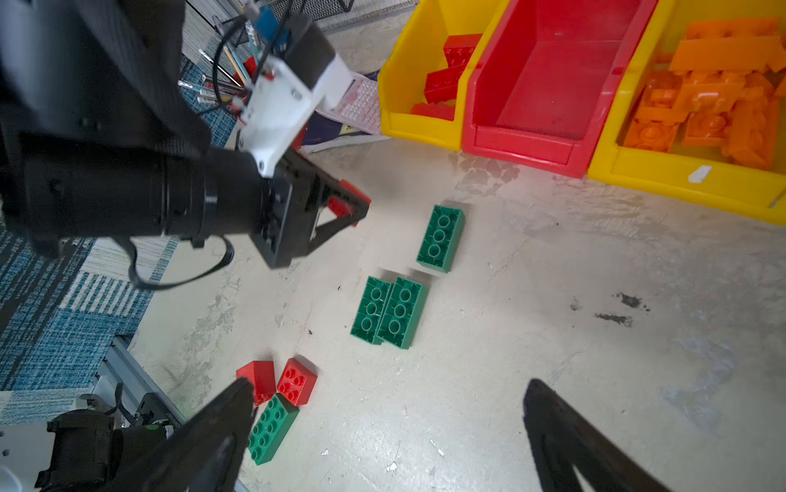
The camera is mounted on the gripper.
Sliding the green brick near (279, 414) over to the yellow bin near (692, 175) would move it in the image in this vertical direction: up.
To reach the green brick near (279, 414), the yellow bin near (692, 175) would have to move horizontally in the image, toward the left.
the yellow bin near (692, 175) is the destination; in depth from the camera, the green brick near (279, 414) goes closer
